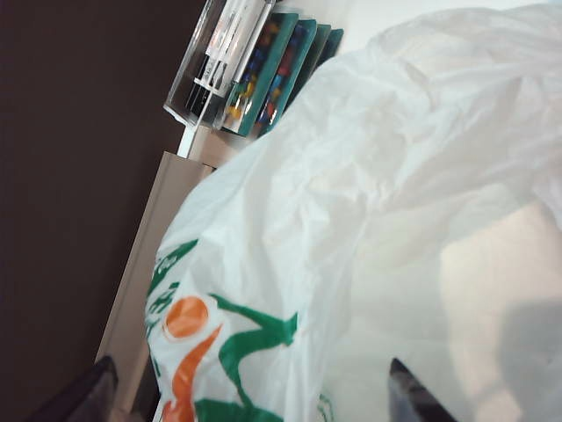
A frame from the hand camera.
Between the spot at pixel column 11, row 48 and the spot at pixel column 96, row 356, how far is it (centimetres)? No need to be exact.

40 centimetres.

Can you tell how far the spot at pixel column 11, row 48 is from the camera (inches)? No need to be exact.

16 inches.

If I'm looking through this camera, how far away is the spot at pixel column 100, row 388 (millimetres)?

86 millimetres.

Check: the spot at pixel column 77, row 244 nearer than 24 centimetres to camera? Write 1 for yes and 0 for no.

0

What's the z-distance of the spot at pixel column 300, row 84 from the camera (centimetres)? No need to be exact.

40 centimetres.

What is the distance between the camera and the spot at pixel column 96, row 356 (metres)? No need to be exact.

0.56 metres.

